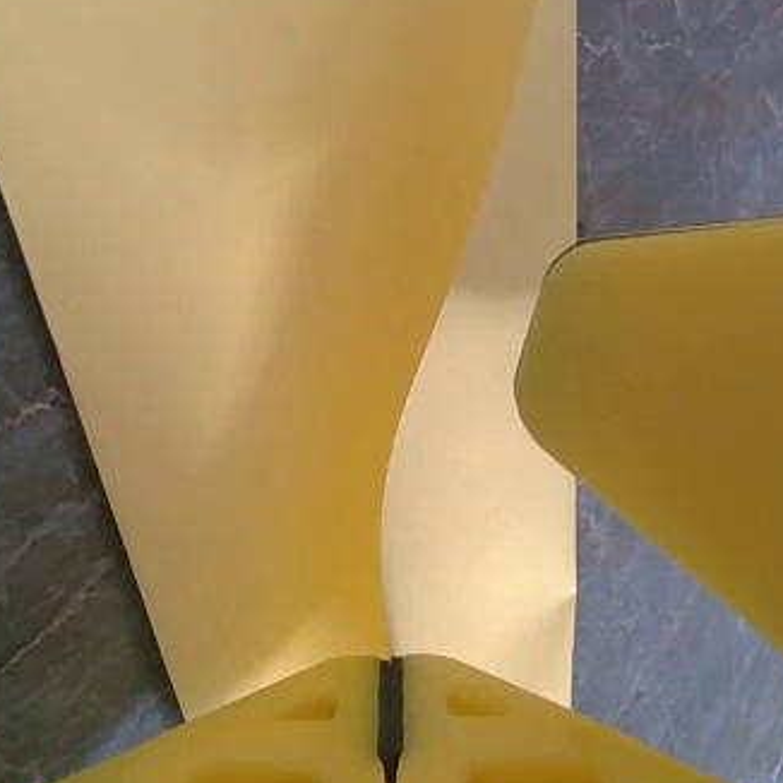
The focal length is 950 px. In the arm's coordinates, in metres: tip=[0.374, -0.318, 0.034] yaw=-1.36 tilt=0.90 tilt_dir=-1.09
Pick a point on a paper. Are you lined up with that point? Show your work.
Paper: pixel (279, 135)
Spot straight below the gripper: (262, 643)
Gap right in the picture: about 0.005 m
Gap up in the picture: about 0.055 m
Picture right, in the arm's axes = (cos(yaw), sin(yaw)) = (cos(-1.36), sin(-1.36)) = (0.209, -0.978)
Picture up, in the arm's axes = (-sin(yaw), cos(yaw)) = (0.978, 0.209)
Move = gap right * picture right + gap up * picture up = 0.005 * (0.209, -0.978) + 0.055 * (0.978, 0.209) = (0.055, 0.007) m
Goal = tip + move = (0.374, -0.318) + (0.055, 0.007) = (0.429, -0.311) m
Length of the move = sqrt(0.055^2 + 0.007^2) = 0.055 m
Lined up (within 0.02 m)? 0.055 >= 0.02, so no
